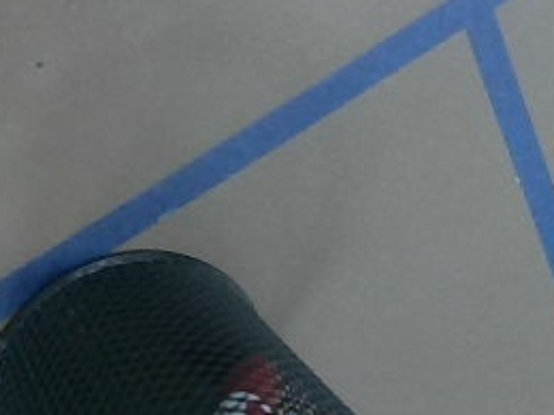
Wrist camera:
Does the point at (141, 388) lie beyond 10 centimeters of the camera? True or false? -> true
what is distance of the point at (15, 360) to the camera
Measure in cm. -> 24
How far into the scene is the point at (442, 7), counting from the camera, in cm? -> 27
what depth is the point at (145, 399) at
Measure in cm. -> 21
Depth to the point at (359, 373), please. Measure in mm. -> 305
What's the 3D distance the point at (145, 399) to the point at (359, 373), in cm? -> 11
